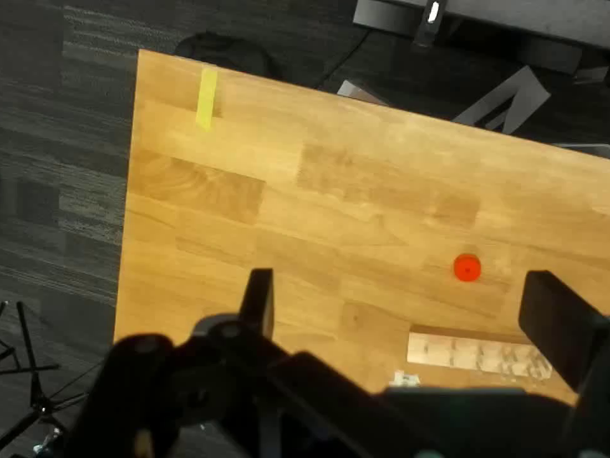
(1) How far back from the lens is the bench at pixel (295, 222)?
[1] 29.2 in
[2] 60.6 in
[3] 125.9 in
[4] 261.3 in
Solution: 1
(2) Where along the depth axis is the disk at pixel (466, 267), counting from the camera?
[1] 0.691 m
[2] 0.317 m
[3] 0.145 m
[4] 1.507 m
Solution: 1
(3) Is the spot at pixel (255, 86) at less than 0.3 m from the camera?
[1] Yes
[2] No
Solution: 2
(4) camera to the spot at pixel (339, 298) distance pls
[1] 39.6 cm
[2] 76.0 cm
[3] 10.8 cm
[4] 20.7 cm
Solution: 2
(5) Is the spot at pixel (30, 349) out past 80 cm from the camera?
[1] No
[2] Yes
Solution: 2
